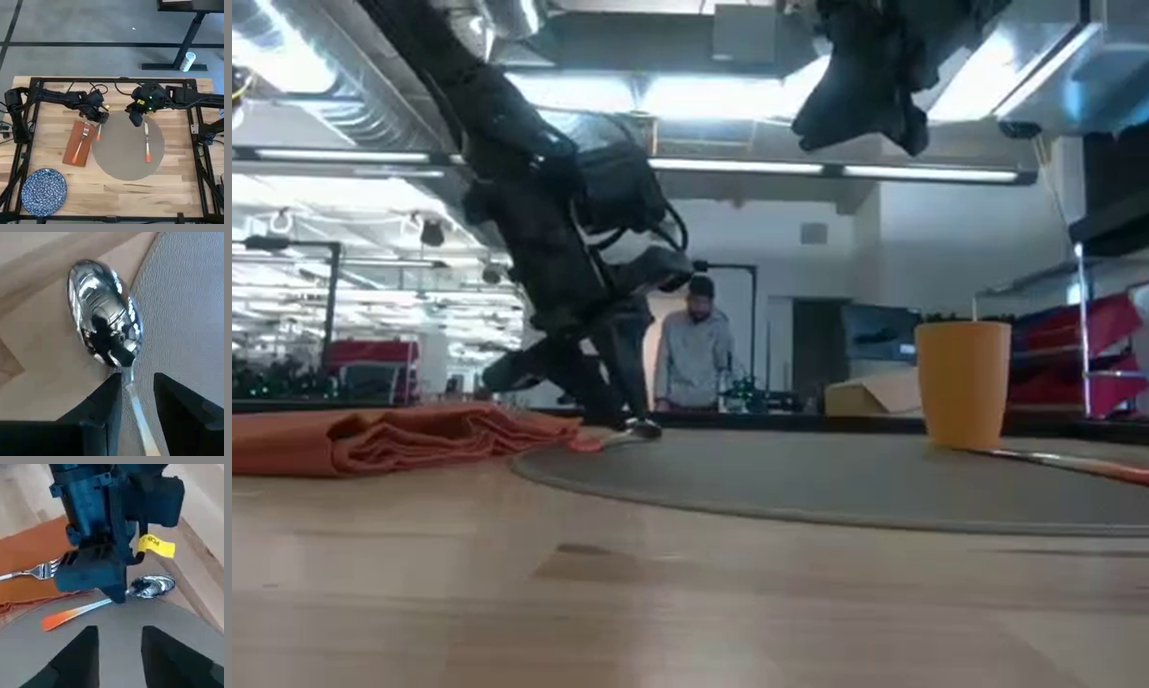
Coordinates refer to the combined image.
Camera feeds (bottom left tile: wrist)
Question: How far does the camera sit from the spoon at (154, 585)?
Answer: around 361 mm

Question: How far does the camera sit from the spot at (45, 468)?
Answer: around 510 mm

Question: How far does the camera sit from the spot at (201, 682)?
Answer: around 66 mm

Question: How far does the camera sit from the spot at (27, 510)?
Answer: around 469 mm

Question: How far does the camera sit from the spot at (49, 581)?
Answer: around 384 mm

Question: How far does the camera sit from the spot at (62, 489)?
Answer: around 262 mm

